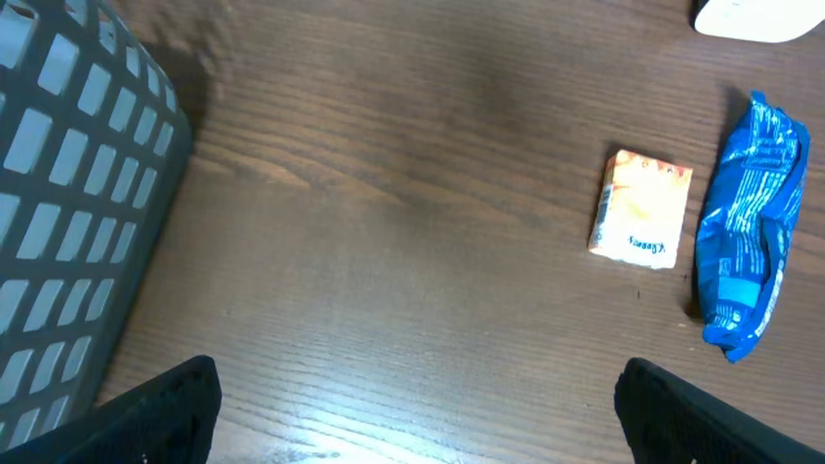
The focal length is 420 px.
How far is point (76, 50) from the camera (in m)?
0.185
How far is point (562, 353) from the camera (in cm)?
30.7
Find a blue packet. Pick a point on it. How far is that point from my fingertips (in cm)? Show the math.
Where the fingertips would meet: pixel (412, 381), depth: about 9.5 cm
Blue packet: pixel (754, 195), depth: about 30.1 cm
Forward = object depth - fingertip depth = 30.1 - 9.5 = 20.6 cm
Right of the fingertips: about 24.6 cm
Down from the fingertips: about -6.2 cm
Straight-line distance = sqrt(forward^2 + right^2 + down^2) = sqrt(20.6^2 + 24.6^2 + (-6.2)^2) = 32.7 cm
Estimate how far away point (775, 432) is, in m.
0.062
